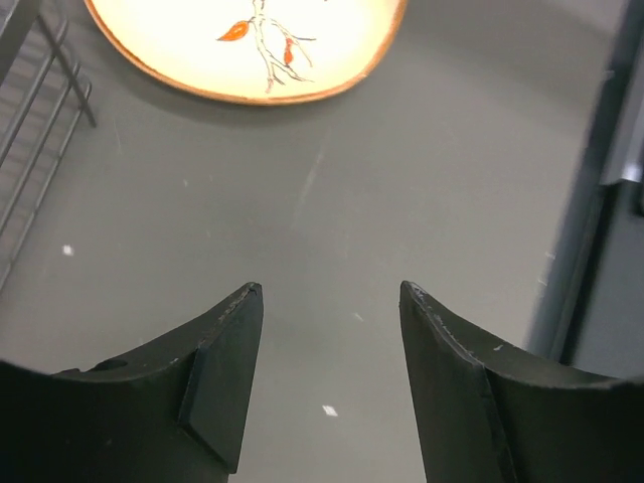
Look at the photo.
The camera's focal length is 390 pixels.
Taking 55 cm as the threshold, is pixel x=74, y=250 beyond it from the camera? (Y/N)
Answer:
N
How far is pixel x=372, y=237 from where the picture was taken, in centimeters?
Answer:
Roughly 26.1 cm.
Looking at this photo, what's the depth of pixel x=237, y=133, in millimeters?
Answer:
248 mm or so.
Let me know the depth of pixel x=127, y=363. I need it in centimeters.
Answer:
It's about 7.5 cm away.
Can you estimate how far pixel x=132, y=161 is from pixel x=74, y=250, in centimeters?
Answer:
About 6.2 cm, straight-line.
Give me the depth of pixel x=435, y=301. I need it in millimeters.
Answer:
Close to 122 mm.
